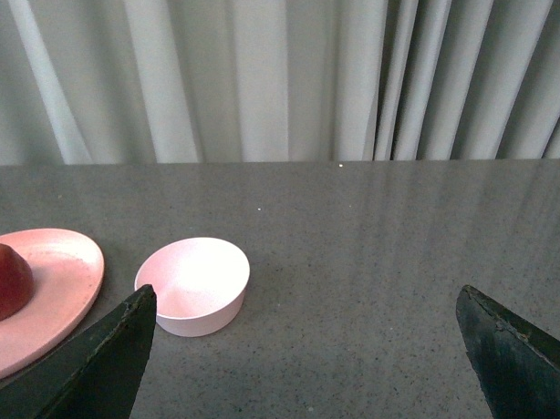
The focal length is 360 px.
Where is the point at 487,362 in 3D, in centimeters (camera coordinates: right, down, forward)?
(5.0, 3.7, 8.7)

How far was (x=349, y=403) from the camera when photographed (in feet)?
1.023

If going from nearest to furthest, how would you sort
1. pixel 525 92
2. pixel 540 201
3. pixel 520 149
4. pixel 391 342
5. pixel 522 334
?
pixel 522 334 < pixel 391 342 < pixel 540 201 < pixel 525 92 < pixel 520 149

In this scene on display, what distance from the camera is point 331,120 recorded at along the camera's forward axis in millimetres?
697

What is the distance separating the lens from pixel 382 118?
2.190 feet

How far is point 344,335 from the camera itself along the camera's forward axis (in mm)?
372

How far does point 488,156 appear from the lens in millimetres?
707

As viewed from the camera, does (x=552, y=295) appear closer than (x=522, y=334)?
No

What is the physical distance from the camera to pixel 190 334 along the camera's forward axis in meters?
0.369

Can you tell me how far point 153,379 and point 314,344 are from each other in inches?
6.17

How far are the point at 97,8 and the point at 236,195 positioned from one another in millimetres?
390

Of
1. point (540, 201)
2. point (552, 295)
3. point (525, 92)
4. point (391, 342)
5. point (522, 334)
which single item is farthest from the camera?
point (525, 92)

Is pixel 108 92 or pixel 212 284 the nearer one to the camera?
pixel 212 284

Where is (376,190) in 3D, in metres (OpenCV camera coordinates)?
(0.168, -0.033, 0.637)

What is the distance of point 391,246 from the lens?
0.500m

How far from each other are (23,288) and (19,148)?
47.9 cm

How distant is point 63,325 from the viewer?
36.3cm

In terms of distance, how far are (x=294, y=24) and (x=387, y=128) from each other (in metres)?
0.247

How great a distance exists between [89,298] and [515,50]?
724 mm

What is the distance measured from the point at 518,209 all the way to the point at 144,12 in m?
0.678

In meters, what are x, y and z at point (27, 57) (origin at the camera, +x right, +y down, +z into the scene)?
(-0.440, -0.265, 0.627)

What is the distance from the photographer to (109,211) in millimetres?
587

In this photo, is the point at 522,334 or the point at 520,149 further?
the point at 520,149
